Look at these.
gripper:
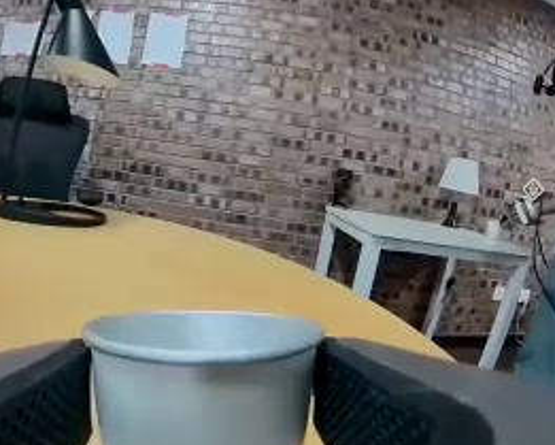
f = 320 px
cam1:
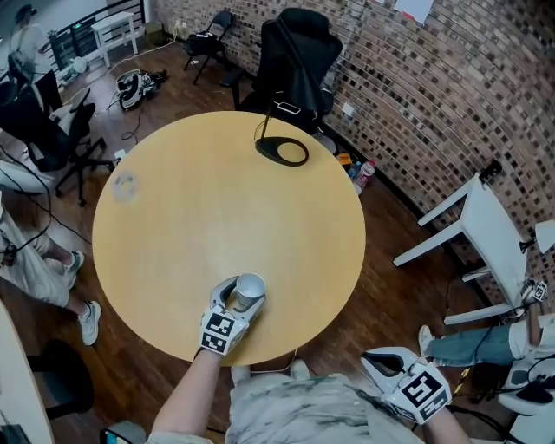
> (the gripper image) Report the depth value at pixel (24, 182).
101 cm
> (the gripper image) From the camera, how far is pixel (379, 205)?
176 cm
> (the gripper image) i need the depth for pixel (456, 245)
119 cm
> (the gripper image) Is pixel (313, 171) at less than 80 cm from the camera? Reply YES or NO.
NO
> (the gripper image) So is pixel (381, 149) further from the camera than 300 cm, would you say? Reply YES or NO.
NO
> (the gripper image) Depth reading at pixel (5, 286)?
22 cm
